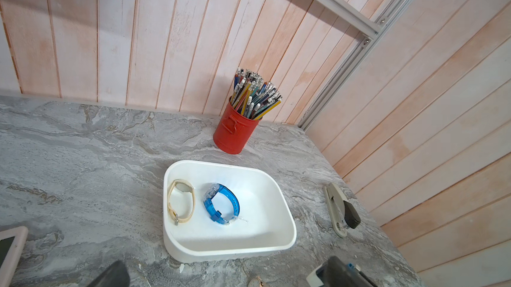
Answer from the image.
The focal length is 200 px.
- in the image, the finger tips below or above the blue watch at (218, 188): below
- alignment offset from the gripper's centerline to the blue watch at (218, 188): left: 2 cm / down: 15 cm
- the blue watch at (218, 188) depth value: 40 cm
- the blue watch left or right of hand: left
